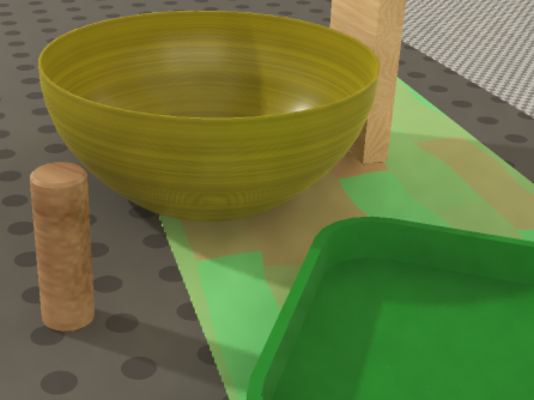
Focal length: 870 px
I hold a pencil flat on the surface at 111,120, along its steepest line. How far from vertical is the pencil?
3°.
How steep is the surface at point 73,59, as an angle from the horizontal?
81°.
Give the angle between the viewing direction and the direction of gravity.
63°.
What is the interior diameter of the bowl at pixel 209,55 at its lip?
0.180 meters.
